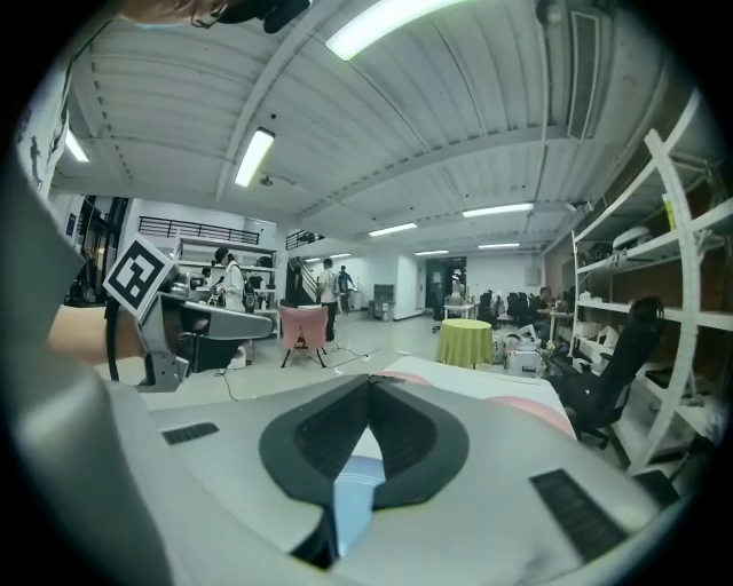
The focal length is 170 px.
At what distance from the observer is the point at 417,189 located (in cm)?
275.5

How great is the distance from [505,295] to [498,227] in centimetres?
243.7

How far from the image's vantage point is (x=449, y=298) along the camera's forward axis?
4.00 meters

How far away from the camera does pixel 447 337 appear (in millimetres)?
1858

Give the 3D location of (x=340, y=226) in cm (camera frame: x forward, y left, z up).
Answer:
(466.6, 73.7, 175.5)

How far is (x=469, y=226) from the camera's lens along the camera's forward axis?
159.74 inches

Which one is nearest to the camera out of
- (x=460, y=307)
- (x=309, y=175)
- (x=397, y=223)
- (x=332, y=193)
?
(x=309, y=175)

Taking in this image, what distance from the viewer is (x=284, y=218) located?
12.180 ft

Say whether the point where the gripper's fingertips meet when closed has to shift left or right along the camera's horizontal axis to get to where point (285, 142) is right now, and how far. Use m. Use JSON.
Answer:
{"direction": "left", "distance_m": 1.029}

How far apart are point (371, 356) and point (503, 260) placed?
5.39 m

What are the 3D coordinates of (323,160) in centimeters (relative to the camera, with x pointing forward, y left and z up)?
(211.5, 62.5, 184.1)

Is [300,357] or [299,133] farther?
[300,357]

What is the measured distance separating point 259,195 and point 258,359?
307.4cm

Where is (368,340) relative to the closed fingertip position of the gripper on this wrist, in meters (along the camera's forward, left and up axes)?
(3.527, -0.036, -1.084)

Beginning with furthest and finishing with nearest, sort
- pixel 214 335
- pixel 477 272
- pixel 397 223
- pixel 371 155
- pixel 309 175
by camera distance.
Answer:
pixel 477 272 > pixel 397 223 > pixel 309 175 > pixel 371 155 > pixel 214 335

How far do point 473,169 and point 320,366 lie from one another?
3612 mm

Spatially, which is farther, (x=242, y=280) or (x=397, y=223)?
(x=397, y=223)

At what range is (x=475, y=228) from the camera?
4.16 meters

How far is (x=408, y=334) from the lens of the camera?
4149 millimetres

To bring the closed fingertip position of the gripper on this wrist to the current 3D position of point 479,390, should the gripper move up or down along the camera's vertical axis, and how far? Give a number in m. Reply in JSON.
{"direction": "down", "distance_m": 0.275}

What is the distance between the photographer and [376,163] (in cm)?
215.9

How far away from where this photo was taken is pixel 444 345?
1.87 m

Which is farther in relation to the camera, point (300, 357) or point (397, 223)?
point (397, 223)

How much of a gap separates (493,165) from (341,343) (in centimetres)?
396.0

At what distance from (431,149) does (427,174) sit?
55.6 cm

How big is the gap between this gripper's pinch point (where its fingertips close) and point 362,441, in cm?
32.1

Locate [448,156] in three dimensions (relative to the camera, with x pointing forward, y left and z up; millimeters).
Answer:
(1653, -978, 1586)
